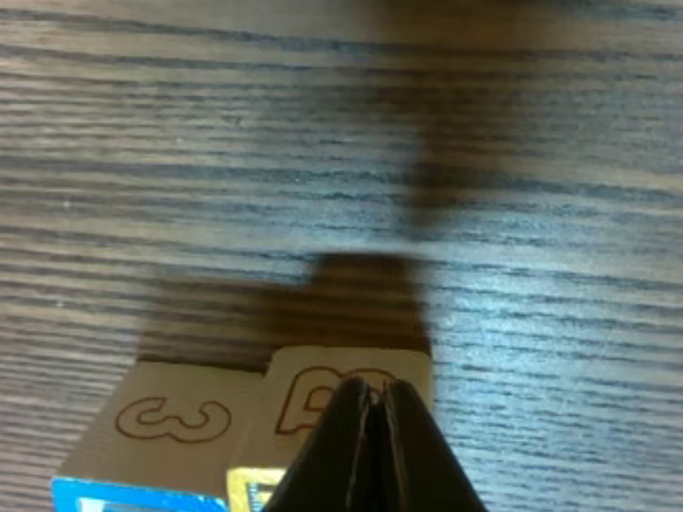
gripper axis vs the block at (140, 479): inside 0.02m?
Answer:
no
